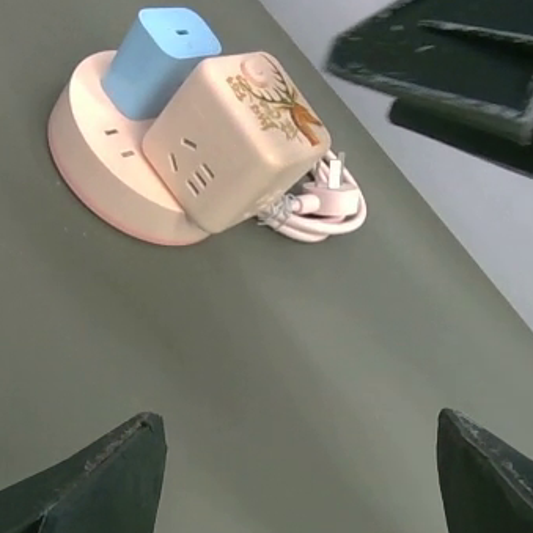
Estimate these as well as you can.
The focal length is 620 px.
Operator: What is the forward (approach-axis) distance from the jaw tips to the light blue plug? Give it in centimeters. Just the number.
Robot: 19.5
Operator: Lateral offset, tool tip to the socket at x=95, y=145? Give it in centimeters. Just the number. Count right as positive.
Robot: -9.1
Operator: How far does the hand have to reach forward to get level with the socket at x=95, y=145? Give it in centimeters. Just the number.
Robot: 16.2
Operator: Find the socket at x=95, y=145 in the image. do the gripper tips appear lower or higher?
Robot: lower
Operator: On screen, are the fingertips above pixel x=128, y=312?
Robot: no
